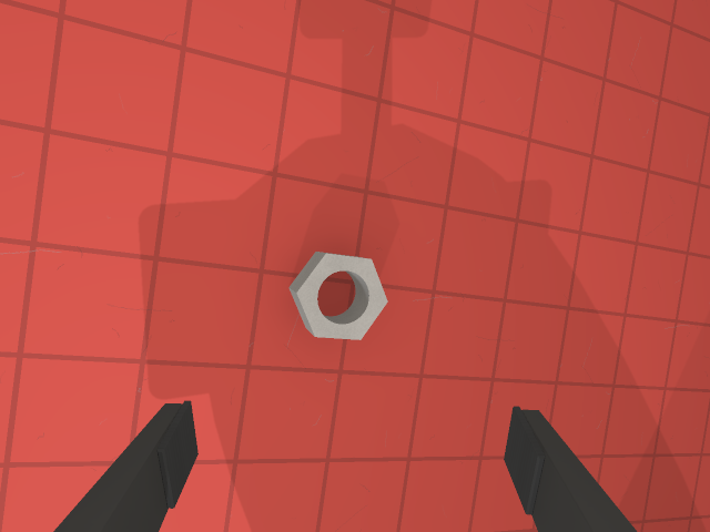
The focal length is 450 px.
**For the nut @ [357, 310] and pixel [584, 175], whose distance to the camera is larger?**
Pixel [584, 175] lies farther out.

**Which object has the greater depth, pixel [476, 397] or pixel [363, 292]?**
Pixel [476, 397] is further.

**From the camera, how far is pixel [129, 398]?**
20.0 centimeters from the camera.

**Please compare pixel [422, 294] and pixel [578, 412] and say which is nearer to the camera.**
Going with pixel [422, 294].

**Estimate the true distance between the nut @ [357, 310] and pixel [476, 397].**
About 9.6 centimeters apart.

